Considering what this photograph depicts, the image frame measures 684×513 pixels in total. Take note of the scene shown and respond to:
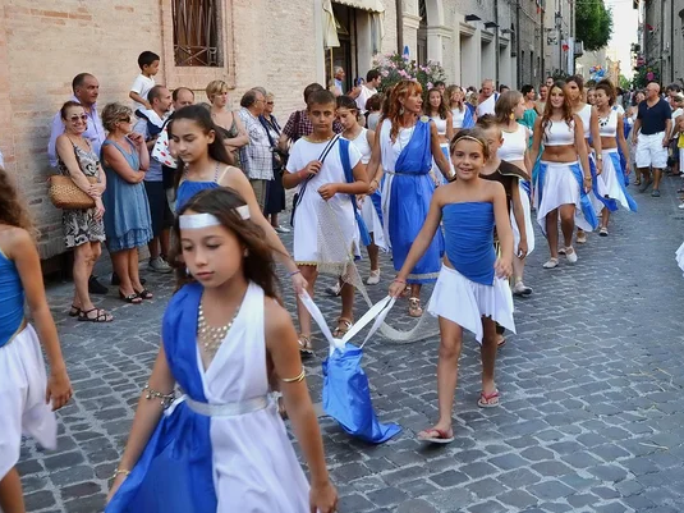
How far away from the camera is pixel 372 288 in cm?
923

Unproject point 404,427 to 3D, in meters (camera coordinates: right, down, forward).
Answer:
(0.36, 0.98, 5.35)

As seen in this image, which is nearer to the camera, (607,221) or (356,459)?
(356,459)

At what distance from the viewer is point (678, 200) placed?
15535 mm

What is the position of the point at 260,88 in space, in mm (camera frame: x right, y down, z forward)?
(-988, -2022, 11275)

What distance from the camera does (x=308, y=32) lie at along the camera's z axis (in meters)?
16.2

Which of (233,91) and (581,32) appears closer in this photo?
(233,91)

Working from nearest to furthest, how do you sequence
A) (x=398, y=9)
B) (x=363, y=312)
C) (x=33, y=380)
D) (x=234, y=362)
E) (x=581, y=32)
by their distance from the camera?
(x=234, y=362)
(x=33, y=380)
(x=363, y=312)
(x=398, y=9)
(x=581, y=32)

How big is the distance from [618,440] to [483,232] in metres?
1.35

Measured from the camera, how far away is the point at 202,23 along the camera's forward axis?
12.8 metres

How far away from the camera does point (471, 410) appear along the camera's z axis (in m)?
5.62

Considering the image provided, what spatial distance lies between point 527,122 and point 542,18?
37470 mm

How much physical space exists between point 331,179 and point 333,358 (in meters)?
2.39

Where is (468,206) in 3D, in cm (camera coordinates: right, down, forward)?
(71, -28, 529)

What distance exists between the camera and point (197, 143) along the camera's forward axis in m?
5.00

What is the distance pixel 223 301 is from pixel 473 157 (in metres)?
2.66

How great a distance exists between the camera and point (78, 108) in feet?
26.9

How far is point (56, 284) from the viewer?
9.69 m

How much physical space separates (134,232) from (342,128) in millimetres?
2371

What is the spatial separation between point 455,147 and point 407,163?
2.75m

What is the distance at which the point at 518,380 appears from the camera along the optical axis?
20.3 feet

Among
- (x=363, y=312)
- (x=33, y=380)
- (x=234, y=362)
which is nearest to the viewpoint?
(x=234, y=362)
